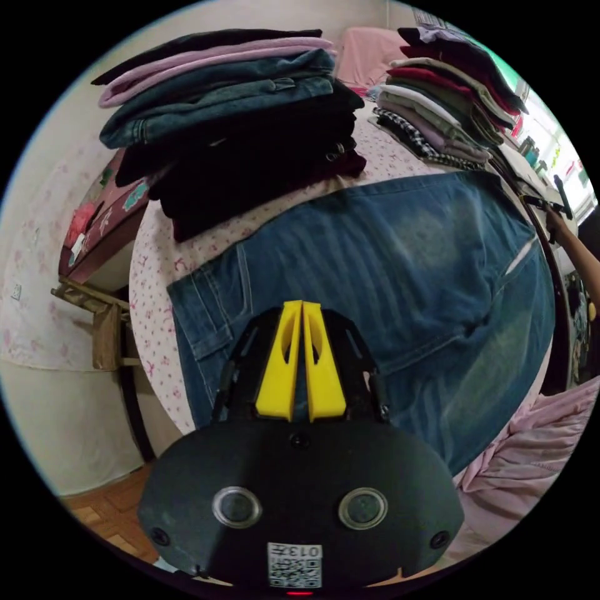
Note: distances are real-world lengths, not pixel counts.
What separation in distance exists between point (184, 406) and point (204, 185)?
32.7cm

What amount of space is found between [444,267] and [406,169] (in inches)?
10.26

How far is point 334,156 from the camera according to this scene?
0.239 m

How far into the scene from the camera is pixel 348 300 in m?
0.219

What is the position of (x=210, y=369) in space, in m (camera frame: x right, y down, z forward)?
(-0.122, 0.086, 0.203)

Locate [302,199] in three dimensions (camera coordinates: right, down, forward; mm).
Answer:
(-2, -182, 272)

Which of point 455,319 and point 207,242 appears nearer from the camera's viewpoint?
point 455,319

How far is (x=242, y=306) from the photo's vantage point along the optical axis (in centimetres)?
21.2

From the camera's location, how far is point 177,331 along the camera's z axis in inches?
8.86

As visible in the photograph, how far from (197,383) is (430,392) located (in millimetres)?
319

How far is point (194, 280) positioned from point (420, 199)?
43.0 cm

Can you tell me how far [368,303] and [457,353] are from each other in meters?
0.128

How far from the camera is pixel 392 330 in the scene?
8.19 inches

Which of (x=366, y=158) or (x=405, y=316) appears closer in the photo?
(x=405, y=316)

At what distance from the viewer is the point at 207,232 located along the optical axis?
0.885ft

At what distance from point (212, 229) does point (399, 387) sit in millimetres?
371

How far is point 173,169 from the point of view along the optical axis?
0.148 metres

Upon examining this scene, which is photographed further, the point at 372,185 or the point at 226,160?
the point at 372,185

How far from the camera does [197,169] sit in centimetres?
16.7

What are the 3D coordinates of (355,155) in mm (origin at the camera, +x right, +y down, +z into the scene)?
(99, -283, 256)

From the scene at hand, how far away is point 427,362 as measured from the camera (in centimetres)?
16.9
